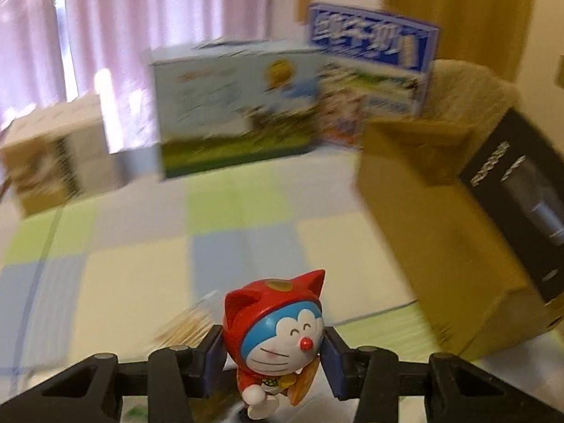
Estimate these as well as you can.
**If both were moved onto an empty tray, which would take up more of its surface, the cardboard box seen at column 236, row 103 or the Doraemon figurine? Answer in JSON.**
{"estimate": "the cardboard box"}

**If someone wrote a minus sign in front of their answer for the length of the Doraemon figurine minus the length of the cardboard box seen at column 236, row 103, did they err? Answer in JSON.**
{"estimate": "no"}

